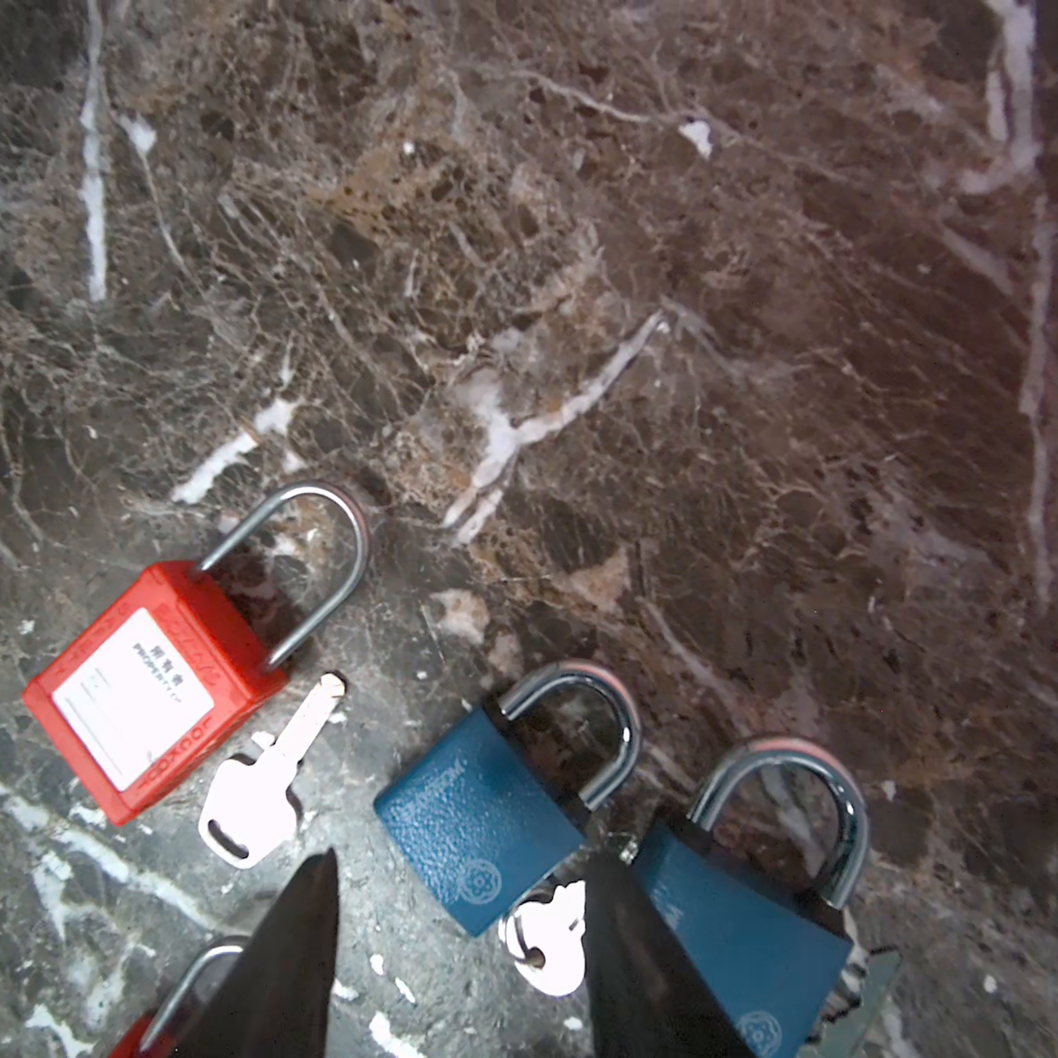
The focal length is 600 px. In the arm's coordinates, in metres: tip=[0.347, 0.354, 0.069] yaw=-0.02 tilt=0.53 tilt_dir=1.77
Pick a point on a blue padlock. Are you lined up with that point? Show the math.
Blue padlock: at (488, 816)
Where the gripper would land: (471, 793)
Offset right in the image ≈ 0.003 m
Offset up in the image ≈ -0.005 m
Image right, in the arm's axes = (cos(yaw), sin(yaw)) = (cos(-0.02), sin(-0.02)) = (1.000, -0.020)
Image up, in the arm's axes = (-sin(yaw), cos(yaw)) = (0.020, 1.000)
Move = offset right × image right + offset up × image up = 0.003 × (1.000, -0.020) + (-0.005) × (0.020, 1.000) = (0.003, -0.005) m
Goal = tip + move = (0.347, 0.354) + (0.003, -0.005) = (0.350, 0.349) m
Distance to move = √(0.003² + (-0.005)²) = 0.006 m
Lined up (within 0.02 m)? 0.006 < 0.02, so yes
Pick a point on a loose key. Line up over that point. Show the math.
Loose key: at (258, 787)
Where the gripper would land: (471, 793)
Offset right in the image ≈ -0.056 m
Offset up in the image ≈ -0.005 m
Image right, in the arm's axes = (cos(yaw), sin(yaw)) = (cos(-0.02), sin(-0.02)) = (1.000, -0.020)
Image up, in the arm's axes = (-sin(yaw), cos(yaw)) = (0.020, 1.000)
Move = offset right × image right + offset up × image up = -0.056 × (1.000, -0.020) + (-0.005) × (0.020, 1.000) = (-0.056, -0.004) m
Goal = tip + move = (0.347, 0.354) + (-0.056, -0.004) = (0.291, 0.350) m
Distance to move = √((-0.056)² + (-0.004)²) = 0.056 m
Lined up before moving (within 0.02 m)? 0.056 ≥ 0.02, so no
